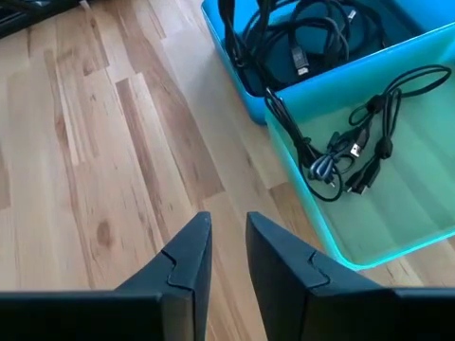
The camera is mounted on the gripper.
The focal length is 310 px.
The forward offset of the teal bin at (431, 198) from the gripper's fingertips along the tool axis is 191 mm.
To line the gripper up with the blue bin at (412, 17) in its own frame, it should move 263 mm to the right and 104 mm up.
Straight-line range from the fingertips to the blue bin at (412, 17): 447 mm.
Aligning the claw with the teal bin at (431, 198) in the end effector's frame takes 227 mm to the right and 82 mm down.
